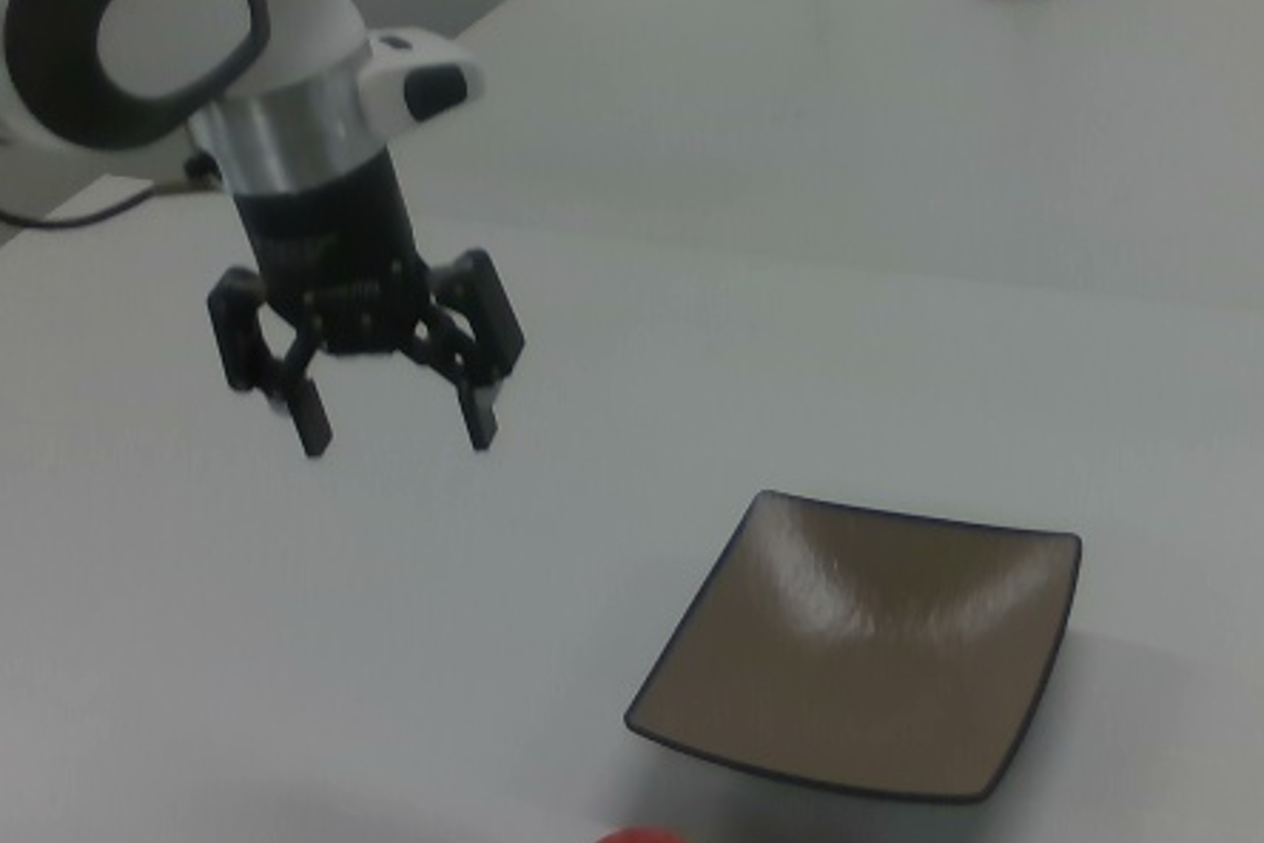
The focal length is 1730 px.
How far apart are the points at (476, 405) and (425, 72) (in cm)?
17.1
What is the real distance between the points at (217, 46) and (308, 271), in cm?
13.9
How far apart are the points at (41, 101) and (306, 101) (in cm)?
12.5
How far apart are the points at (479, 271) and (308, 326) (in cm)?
8.8
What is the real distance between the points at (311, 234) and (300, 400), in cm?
12.4
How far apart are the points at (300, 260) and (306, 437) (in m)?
0.130
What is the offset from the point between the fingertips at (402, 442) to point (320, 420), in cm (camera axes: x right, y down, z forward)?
-4.4, -1.1, 0.6
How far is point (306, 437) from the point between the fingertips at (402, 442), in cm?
4.9
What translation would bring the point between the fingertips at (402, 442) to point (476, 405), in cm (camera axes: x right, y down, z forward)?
4.1, -2.0, -3.2
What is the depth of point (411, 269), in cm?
81.9
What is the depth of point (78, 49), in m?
0.643
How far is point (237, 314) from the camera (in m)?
0.847
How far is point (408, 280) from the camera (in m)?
0.818
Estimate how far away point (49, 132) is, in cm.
66.0
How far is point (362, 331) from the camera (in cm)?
83.9
